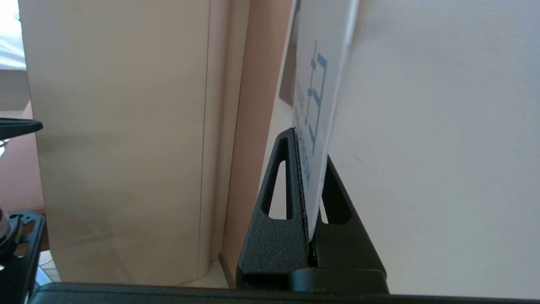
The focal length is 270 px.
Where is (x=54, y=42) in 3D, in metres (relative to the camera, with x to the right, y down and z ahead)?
(-0.392, -0.203, 0.487)

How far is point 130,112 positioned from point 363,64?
530 mm

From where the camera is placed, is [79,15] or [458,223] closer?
[458,223]

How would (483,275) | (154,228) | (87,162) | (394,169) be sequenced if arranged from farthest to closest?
(154,228) → (87,162) → (394,169) → (483,275)

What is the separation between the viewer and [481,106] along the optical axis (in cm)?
19.7

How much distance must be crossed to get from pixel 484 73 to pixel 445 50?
35 mm

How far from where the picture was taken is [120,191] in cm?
70.2

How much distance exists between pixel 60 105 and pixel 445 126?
0.660 metres

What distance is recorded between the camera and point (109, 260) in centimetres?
79.2

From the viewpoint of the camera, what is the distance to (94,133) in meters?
0.602

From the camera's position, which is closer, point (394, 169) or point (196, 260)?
point (394, 169)

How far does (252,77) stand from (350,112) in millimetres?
444

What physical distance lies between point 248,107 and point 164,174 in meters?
0.292

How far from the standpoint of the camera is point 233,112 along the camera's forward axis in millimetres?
795

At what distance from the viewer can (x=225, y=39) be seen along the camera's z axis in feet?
2.110

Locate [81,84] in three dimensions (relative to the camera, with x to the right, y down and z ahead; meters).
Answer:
(-0.381, -0.140, 0.542)

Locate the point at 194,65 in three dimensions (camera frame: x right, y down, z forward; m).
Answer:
(-0.175, -0.204, 0.624)

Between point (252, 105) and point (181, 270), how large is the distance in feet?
2.171

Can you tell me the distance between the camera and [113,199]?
2.311 feet

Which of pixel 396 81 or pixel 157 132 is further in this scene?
pixel 157 132

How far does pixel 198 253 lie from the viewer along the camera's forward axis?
970 mm

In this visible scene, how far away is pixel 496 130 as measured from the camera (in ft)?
0.628

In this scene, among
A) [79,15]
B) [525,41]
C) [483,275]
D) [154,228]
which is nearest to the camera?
[525,41]
